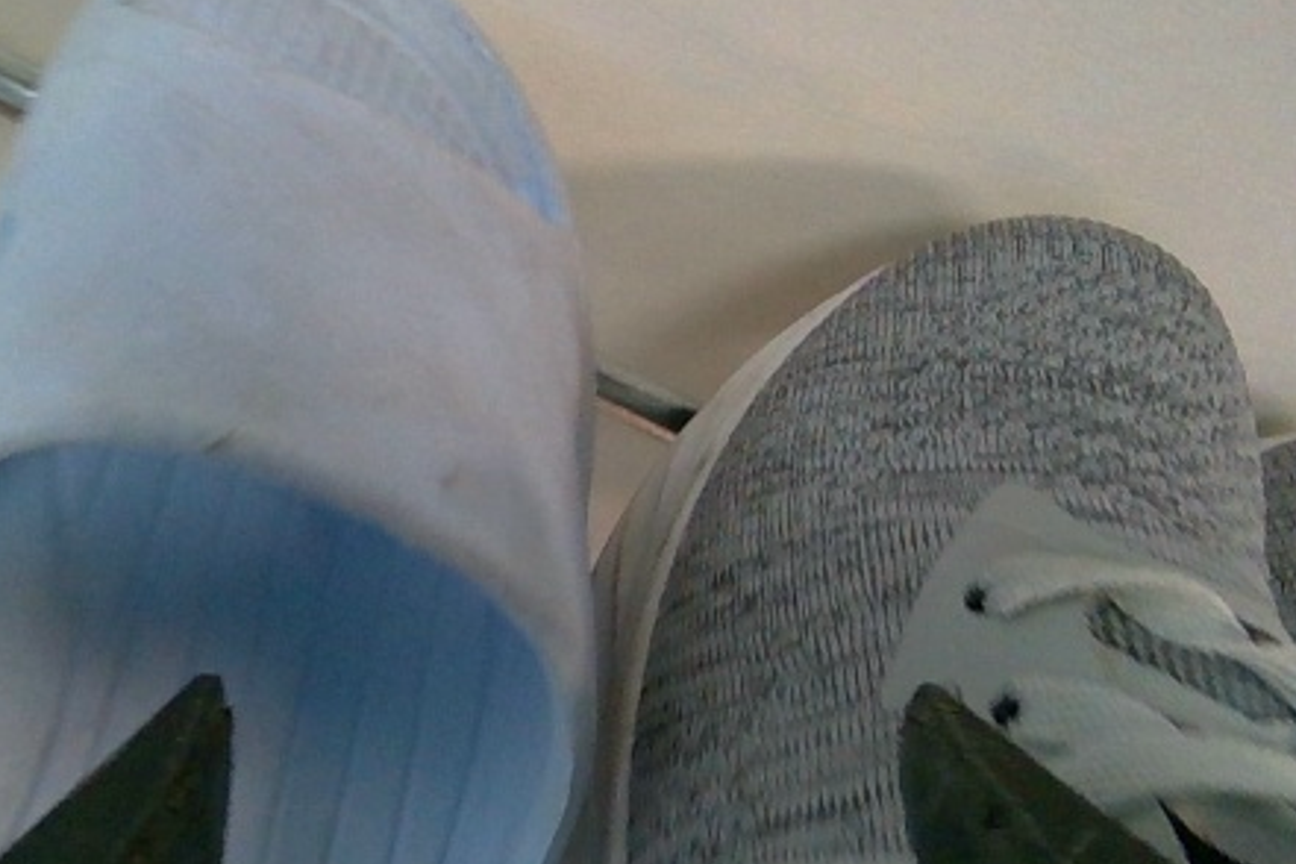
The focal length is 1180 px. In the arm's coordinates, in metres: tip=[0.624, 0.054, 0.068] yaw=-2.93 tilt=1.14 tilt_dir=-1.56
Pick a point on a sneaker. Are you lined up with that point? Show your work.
Sneaker: at (974, 483)
Going straight down, the gripper lands at: (356, 861)
Gap right in the picture ~ 0.062 m
Gap up in the picture ~ 0.043 m
Picture right, in the arm's axes = (cos(yaw), sin(yaw)) = (cos(-2.93), sin(-2.93)) = (-0.978, -0.210)
Picture up, in the arm's axes = (-sin(yaw), cos(yaw)) = (0.210, -0.978)
Move = gap right * picture right + gap up * picture up = 0.062 * (-0.978, -0.210) + 0.043 * (0.210, -0.978) = (-0.052, -0.055) m
New position = tip + move = (0.624, 0.054) + (-0.052, -0.055) = (0.572, -0.001) m
Distance to move = sqrt((-0.052)**2 + (-0.055)**2) = 0.076 m
Lined up (within 0.02 m)? 0.076 >= 0.02, so no
